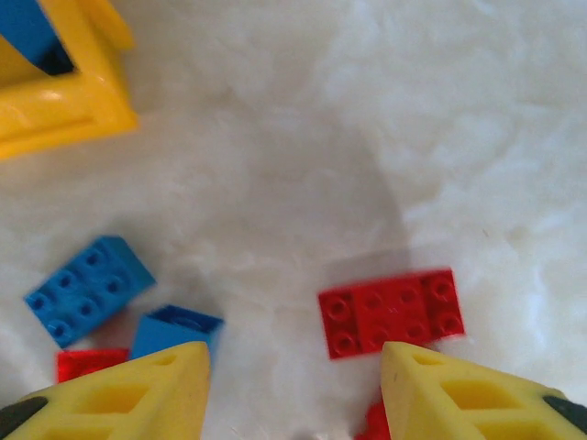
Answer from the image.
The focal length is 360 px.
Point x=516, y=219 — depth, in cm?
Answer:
~18.4cm.
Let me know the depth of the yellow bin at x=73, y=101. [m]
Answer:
~0.150m.
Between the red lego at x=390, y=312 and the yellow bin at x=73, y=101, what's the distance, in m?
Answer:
~0.164m.
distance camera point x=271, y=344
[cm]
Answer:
~18.3cm.
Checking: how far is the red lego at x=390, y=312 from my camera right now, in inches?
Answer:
~6.3in.
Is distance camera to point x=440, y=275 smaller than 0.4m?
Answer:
Yes.
